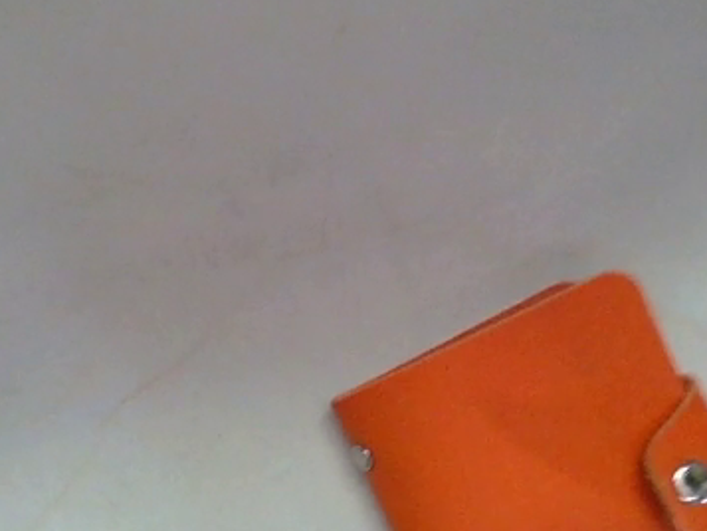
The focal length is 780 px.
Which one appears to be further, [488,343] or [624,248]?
[624,248]

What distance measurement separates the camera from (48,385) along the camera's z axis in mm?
176

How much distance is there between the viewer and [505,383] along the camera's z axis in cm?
17.2

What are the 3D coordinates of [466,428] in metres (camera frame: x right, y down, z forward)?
(0.025, 0.036, 0.170)

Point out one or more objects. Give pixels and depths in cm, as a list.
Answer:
- card holder (567, 526): 16.8 cm

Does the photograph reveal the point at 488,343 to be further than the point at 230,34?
No

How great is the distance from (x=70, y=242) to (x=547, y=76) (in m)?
0.124

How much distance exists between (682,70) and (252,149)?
0.373 ft

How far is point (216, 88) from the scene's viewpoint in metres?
0.191

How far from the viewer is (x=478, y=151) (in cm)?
19.6

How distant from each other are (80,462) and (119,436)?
0.034ft

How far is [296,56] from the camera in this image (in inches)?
7.66

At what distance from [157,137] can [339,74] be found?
47 millimetres

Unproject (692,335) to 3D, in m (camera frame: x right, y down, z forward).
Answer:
(0.085, 0.018, 0.195)

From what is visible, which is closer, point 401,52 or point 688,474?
point 688,474

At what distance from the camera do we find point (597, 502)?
170 millimetres

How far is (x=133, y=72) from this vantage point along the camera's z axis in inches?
7.45

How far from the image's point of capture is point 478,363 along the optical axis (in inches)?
6.79
